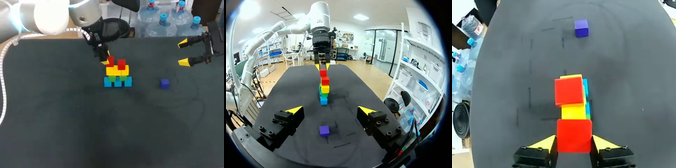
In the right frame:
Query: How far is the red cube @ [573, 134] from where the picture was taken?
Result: 105 mm
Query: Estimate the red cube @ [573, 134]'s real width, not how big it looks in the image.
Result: 31 mm
